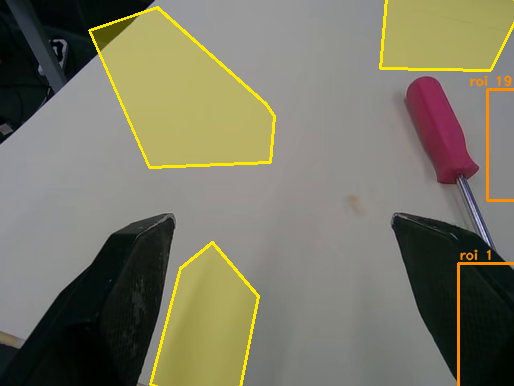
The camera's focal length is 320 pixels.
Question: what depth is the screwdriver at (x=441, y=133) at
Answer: 198 mm.

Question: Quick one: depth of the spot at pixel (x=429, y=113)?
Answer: 209 mm.

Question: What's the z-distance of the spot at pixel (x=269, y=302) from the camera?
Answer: 144 mm.

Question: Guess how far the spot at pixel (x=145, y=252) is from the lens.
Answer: 75 mm.

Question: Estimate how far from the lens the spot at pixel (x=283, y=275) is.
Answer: 151 mm.

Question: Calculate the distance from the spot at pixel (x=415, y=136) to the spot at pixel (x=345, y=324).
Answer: 146 mm.

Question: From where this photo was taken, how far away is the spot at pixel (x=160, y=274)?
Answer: 87 mm.

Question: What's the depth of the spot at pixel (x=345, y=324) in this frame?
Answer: 138 mm.

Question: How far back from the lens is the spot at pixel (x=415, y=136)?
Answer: 218 mm.

